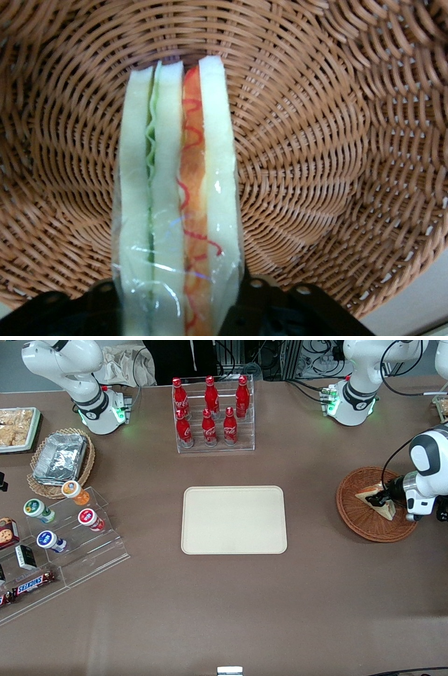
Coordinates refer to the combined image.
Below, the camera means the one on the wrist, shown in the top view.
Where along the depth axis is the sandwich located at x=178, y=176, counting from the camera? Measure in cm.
around 10.8 centimeters
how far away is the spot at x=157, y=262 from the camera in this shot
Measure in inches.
around 4.1 inches
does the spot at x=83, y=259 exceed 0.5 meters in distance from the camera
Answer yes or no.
no
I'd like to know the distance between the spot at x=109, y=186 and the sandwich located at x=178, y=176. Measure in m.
around 0.092 meters
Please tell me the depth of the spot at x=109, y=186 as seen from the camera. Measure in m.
around 0.179 meters
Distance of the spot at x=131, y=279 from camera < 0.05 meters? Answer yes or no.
no
